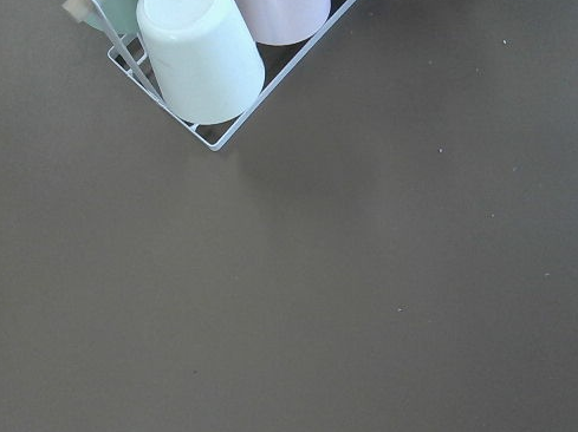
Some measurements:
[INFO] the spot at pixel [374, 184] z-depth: 45.4 centimeters
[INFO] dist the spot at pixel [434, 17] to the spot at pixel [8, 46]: 38.2 centimeters
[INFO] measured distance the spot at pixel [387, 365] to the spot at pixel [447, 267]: 9.0 centimeters
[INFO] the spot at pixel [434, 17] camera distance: 47.5 centimeters
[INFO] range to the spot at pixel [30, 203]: 46.1 centimeters
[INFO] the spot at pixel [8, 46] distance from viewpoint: 48.4 centimeters
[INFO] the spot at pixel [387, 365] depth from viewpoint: 43.2 centimeters
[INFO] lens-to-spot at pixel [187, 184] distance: 45.9 centimeters
